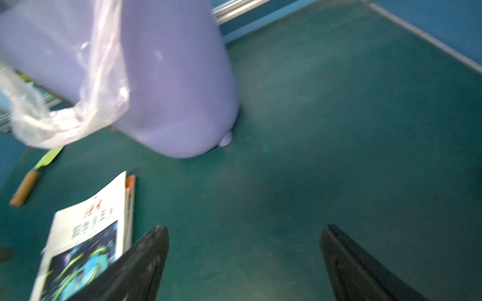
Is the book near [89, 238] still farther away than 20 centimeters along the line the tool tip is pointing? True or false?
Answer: False.
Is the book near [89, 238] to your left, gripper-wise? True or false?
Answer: True.
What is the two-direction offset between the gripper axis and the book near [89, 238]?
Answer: Left by 28.1 centimeters and down by 19.8 centimeters.
